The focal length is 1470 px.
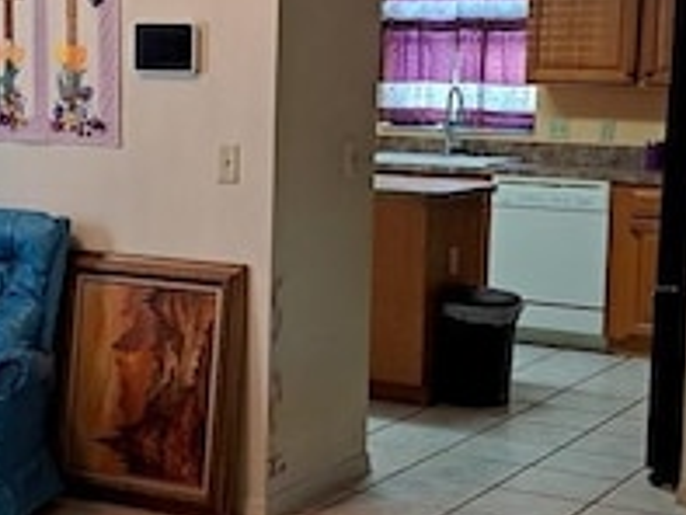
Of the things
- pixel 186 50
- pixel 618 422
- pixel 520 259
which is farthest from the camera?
pixel 520 259

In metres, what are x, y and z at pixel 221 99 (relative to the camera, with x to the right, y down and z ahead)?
(-0.37, -0.48, 4.44)

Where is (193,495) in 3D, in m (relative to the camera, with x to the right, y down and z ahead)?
(-0.46, 0.73, 4.50)

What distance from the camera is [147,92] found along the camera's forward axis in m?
4.56

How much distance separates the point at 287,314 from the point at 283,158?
0.50 meters

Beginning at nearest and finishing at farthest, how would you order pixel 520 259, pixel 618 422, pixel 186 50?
1. pixel 186 50
2. pixel 618 422
3. pixel 520 259

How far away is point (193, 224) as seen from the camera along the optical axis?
179 inches

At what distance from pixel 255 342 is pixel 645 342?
11.2ft

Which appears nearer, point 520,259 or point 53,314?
point 53,314

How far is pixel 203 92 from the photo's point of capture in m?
4.47

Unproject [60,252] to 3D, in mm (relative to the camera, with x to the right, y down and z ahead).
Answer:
(-883, -17, 4547)

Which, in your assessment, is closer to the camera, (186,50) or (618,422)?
(186,50)

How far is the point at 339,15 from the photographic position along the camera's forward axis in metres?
4.67

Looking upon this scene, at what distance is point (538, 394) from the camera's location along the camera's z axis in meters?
6.47

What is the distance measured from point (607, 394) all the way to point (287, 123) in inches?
105

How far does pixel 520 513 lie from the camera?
4.70m

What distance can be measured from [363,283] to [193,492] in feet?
3.16

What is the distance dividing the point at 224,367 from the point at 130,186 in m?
0.66

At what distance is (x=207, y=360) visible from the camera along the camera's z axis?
4464mm

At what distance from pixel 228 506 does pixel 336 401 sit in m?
0.57

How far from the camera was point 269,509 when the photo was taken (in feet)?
14.8

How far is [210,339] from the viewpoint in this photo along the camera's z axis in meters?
4.46
